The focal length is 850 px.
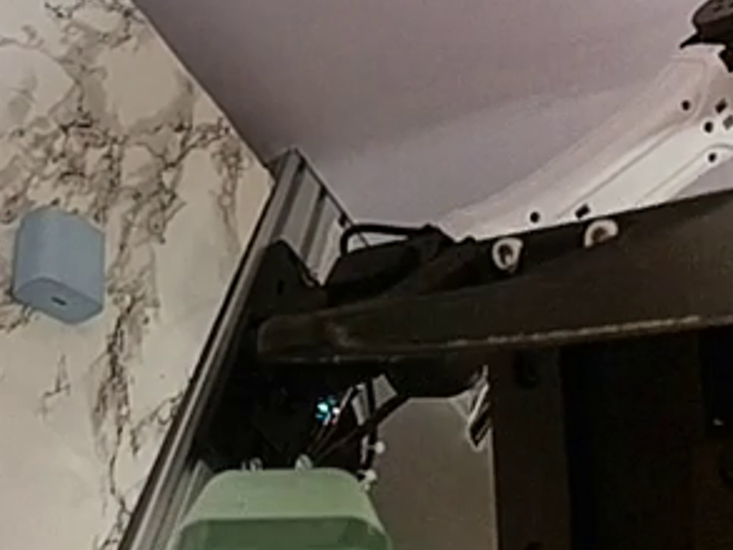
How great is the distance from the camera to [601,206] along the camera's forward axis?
1.457 feet

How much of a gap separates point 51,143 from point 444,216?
1.168ft

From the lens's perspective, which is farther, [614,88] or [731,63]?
[614,88]

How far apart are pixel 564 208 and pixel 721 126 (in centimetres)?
10.2

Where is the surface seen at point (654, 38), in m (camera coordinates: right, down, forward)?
(0.217, -0.170, 0.589)

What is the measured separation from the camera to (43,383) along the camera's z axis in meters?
0.36

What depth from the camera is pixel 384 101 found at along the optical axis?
64.3 centimetres

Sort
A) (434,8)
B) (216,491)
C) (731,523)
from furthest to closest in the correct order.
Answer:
1. (434,8)
2. (731,523)
3. (216,491)

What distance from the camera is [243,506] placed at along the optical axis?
10.1 centimetres

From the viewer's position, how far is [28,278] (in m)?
0.36

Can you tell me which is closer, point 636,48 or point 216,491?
point 216,491

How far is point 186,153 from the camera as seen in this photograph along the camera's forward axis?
1.789 ft

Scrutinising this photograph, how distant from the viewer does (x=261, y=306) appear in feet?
1.74

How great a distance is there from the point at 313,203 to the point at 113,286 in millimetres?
265

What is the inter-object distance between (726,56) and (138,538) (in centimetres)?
39.5

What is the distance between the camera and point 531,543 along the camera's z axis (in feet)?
0.55

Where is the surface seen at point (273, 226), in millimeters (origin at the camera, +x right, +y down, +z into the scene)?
(-67, -35, 606)

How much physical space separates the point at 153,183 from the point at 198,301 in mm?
78

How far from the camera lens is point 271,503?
0.336 ft

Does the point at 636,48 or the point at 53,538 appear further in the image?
the point at 636,48

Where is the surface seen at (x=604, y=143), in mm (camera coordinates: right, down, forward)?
(133, -71, 457)

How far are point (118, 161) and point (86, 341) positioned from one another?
0.13 m

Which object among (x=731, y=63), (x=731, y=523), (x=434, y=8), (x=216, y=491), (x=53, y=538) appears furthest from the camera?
(x=434, y=8)
